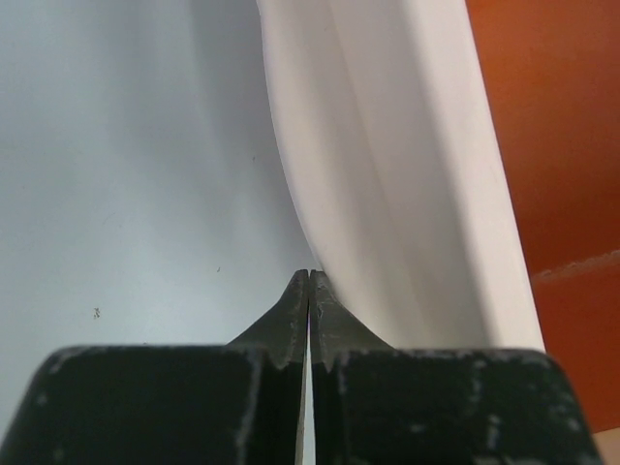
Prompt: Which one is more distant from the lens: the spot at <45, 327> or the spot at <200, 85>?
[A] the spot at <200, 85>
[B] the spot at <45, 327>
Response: [B]

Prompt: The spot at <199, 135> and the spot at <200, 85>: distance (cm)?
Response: 3.0 centimeters

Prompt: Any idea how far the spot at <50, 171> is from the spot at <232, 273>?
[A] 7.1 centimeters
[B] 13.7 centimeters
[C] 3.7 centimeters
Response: [B]

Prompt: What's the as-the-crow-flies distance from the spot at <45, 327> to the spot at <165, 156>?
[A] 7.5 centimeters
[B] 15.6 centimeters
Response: [B]

